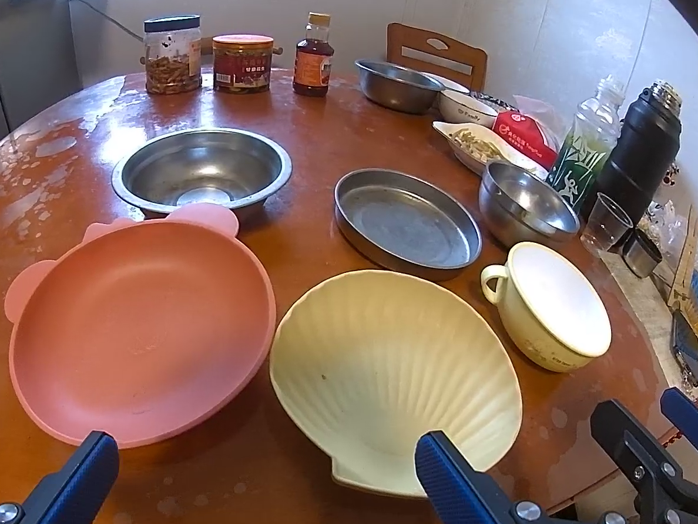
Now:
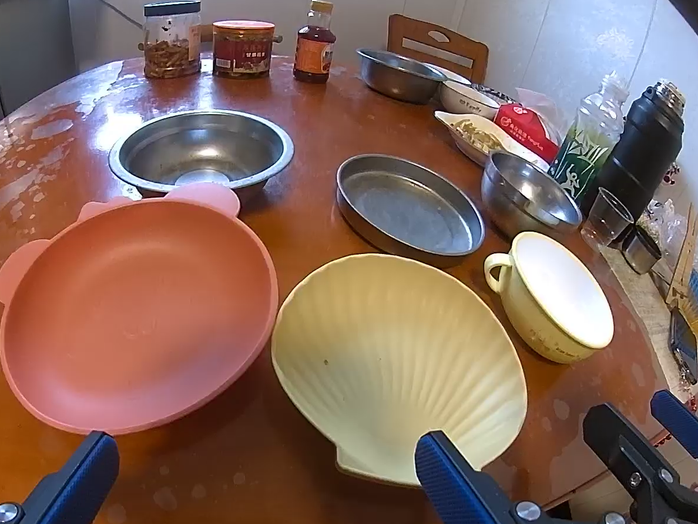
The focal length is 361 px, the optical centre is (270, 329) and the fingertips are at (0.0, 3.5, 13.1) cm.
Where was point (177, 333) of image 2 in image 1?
[180, 350]
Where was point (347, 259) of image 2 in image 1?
[344, 275]
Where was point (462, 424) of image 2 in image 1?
[459, 434]
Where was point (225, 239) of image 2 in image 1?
[225, 259]
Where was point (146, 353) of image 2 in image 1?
[151, 369]
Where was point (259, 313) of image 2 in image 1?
[259, 330]
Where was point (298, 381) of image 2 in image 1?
[296, 396]
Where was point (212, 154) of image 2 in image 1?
[213, 172]
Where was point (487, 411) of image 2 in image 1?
[483, 420]
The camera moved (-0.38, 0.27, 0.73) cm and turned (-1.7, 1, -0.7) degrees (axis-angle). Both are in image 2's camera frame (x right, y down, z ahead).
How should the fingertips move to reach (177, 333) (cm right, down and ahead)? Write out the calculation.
Same point in image 1: (180, 350)
Lens distortion: small
Without the rotation = (180, 350) rotated by (1.7, -1, 0.7) degrees = (173, 338)
Shift in y = 338 - 333 = 5 px, too small to triangulate
Depth ≈ 19.0 cm
Right of the camera = (x - centre x) · depth / focal length = (177 - 270) · 19.0 / 361 = -4.9 cm
Down from the camera = (y - centre y) · depth / focal length = (333 - 329) · 19.0 / 361 = 0.2 cm
Offset = (right, down, depth) - fingertips = (-4.9, 0.2, 19.0) - (0.0, 3.5, 13.1) = (-4.9, -3.3, 5.9) cm
Would the fingertips close on that exact spot? no
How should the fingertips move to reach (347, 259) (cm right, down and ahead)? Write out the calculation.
Same point in image 1: (344, 275)
Lens distortion: small
Without the rotation = (344, 275) rotated by (1.7, -1, 0.7) degrees = (339, 265)
Shift in x = 339 - 347 = -8 px, too small to triangulate
Depth ≈ 21.3 cm
Right of the camera ≈ 4.7 cm
Down from the camera ≈ -4.3 cm
Offset = (right, down, depth) - fingertips = (4.7, -4.3, 21.3) - (0.0, 3.5, 13.1) = (4.7, -7.8, 8.2) cm
Would the fingertips close on that exact spot? no
